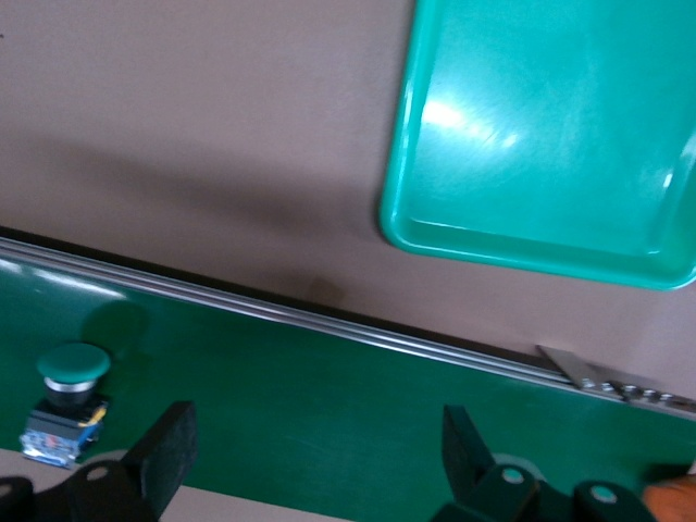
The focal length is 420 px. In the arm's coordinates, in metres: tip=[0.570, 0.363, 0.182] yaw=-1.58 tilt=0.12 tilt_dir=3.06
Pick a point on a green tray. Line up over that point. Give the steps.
Green tray: at (545, 147)
Spot straight below the gripper: (337, 282)
Error right in the image ≈ 0.160 m
Error up in the image ≈ 0.105 m
Image right, in the arm's axes = (cos(yaw), sin(yaw)) = (cos(-1.58), sin(-1.58)) = (-0.009, -1.000)
Image up, in the arm's axes = (-sin(yaw), cos(yaw)) = (1.000, -0.009)
Move = error right × image right + error up × image up = 0.160 × (-0.009, -1.000) + 0.105 × (1.000, -0.009) = (0.104, -0.161) m
Goal = tip + move = (0.570, 0.363) + (0.104, -0.161) = (0.674, 0.202) m
Distance to move = √(0.104² + (-0.161)²) = 0.192 m
Lined up already (within 0.02 m)? 0.192 ≥ 0.02, so no
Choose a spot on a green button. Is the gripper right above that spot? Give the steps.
Green button: at (73, 363)
Spot straight below the gripper: (337, 282)
Error right in the image ≈ -0.171 m
Error up in the image ≈ -0.031 m
Image right, in the arm's axes = (cos(yaw), sin(yaw)) = (cos(-1.58), sin(-1.58)) = (-0.009, -1.000)
Image up, in the arm's axes = (-sin(yaw), cos(yaw)) = (1.000, -0.009)
Move = error right × image right + error up × image up = -0.171 × (-0.009, -1.000) + (-0.031) × (1.000, -0.009) = (-0.029, 0.171) m
Goal = tip + move = (0.570, 0.363) + (-0.029, 0.171) = (0.541, 0.534) m
Distance to move = √((-0.029)² + 0.171²) = 0.173 m
Lined up (within 0.02 m)? 0.173 ≥ 0.02, so no
